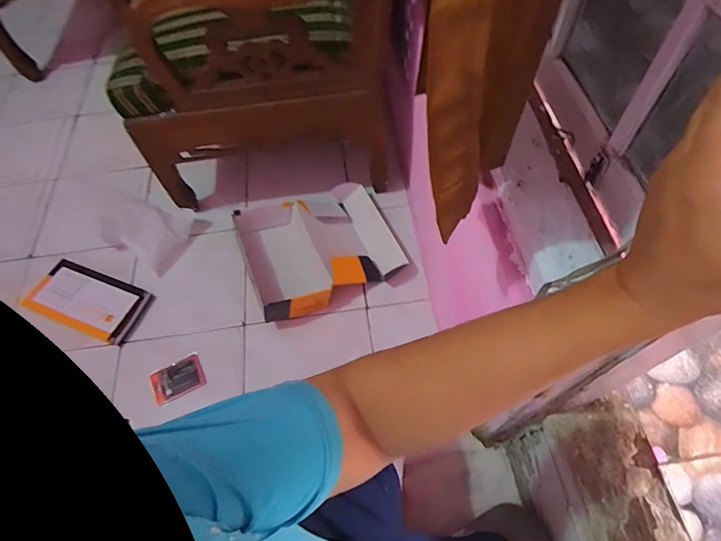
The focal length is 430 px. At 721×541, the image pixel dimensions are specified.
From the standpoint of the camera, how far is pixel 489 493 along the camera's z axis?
0.845m

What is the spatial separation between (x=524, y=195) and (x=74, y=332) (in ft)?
3.527

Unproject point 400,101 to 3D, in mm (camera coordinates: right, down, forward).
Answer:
(97, -410, 1043)

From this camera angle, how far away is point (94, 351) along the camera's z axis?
1042 millimetres

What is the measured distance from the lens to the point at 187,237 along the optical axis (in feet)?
3.938

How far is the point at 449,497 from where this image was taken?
2.826 feet

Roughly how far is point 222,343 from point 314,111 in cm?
59.8

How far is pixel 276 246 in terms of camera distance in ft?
4.014

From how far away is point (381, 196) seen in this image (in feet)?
4.062

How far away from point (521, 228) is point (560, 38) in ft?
0.969

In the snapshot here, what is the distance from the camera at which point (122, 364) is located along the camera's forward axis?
1.017m

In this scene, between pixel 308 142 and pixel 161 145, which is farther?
pixel 308 142

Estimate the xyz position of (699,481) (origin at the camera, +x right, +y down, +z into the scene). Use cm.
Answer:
(42.7, 26.6, 54.7)

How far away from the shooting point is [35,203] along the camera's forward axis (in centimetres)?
139.7

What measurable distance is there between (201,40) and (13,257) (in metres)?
0.891

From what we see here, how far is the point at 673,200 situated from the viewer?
23.6 cm

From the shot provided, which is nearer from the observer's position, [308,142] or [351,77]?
[351,77]

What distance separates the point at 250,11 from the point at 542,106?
59.7 cm

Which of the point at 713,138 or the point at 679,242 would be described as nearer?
the point at 713,138

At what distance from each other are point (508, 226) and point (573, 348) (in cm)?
32.0

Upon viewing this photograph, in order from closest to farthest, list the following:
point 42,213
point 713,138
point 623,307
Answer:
point 713,138 → point 623,307 → point 42,213

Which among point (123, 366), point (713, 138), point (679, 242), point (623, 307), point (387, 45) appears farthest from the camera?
point (123, 366)

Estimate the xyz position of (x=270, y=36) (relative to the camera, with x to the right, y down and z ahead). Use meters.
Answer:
(-0.189, -0.492, 0.898)
